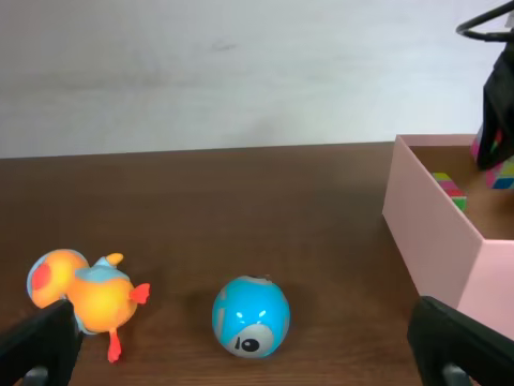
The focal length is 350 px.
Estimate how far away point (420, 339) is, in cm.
9.0
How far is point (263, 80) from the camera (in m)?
0.564
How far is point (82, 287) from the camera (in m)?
0.274
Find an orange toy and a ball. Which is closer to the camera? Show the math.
Orange toy: pixel (97, 288), depth ≈ 27.3 cm
Ball: pixel (250, 306), depth ≈ 24.4 cm
Compare the depths: 24.4 < 27.3
Answer: ball
